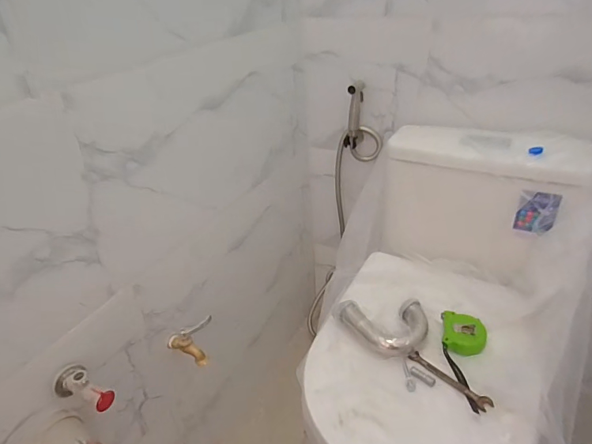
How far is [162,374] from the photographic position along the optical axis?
73.9cm

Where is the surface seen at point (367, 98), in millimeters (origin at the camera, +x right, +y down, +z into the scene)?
(160, -277, 917)

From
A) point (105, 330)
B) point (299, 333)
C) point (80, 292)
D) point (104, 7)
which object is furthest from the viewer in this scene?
point (299, 333)

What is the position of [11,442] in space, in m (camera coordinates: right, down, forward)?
(-0.368, 0.285, 0.520)

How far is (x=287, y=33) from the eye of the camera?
86.2cm

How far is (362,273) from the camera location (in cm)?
82.2

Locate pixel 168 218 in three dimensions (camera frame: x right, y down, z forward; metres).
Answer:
(-0.212, -0.006, 0.673)

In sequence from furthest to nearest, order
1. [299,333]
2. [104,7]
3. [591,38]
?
1. [299,333]
2. [591,38]
3. [104,7]

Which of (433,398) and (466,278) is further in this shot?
(466,278)

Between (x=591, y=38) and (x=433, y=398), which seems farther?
(x=591, y=38)

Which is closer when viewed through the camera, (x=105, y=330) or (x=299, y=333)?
(x=105, y=330)

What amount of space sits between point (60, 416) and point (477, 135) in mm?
822

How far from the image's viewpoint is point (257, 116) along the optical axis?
2.718ft

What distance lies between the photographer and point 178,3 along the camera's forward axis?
1.937 feet

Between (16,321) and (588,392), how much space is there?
118.8 centimetres

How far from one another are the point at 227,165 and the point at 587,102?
0.66m

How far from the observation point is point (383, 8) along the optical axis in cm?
81.3

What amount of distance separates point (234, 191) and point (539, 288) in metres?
0.56

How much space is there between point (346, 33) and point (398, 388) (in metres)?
0.70

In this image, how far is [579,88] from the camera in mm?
732

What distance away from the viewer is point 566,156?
25.44 inches

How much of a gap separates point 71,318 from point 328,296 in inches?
17.58

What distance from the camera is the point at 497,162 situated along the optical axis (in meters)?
0.70
